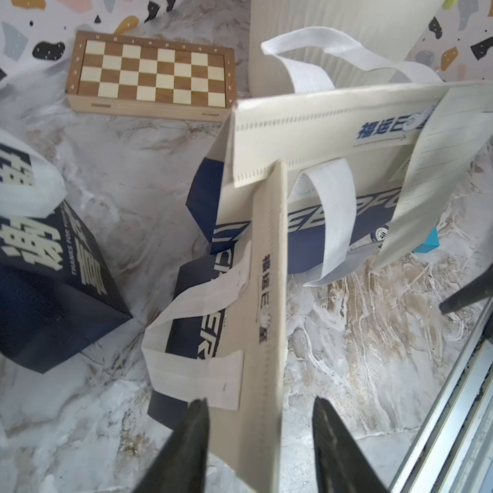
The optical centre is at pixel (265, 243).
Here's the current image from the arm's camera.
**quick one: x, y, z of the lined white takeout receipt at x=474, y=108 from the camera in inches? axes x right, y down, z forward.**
(4.6, -3.0, 6.0)

